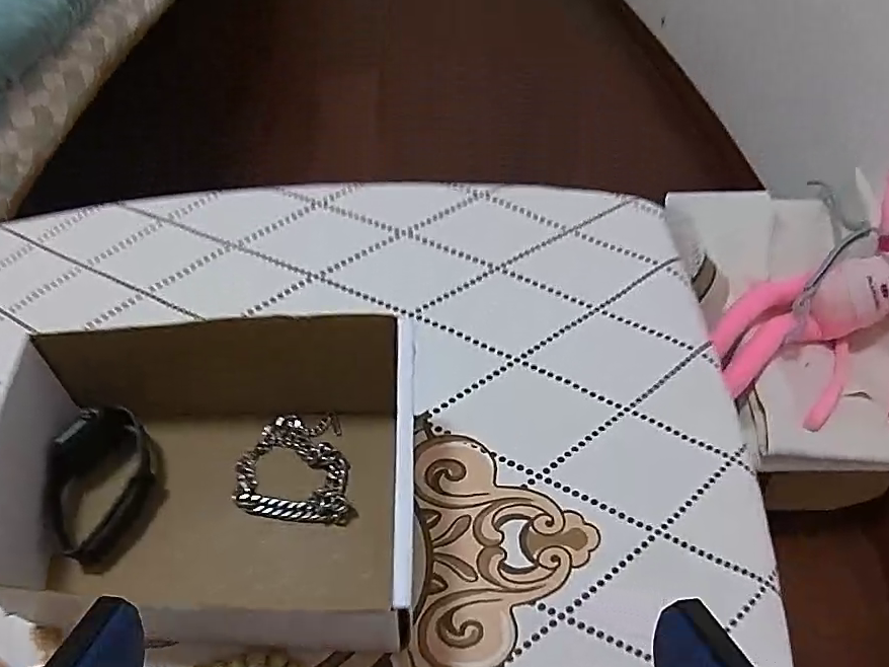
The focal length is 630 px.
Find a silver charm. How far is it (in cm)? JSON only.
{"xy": [298, 435], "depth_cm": 29.7}
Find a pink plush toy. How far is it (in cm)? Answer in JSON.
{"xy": [849, 297], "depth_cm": 60.3}
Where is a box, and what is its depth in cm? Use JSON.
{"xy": [208, 572], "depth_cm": 26.4}
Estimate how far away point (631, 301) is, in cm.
34.2
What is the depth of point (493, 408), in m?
0.306
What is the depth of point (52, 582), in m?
0.258
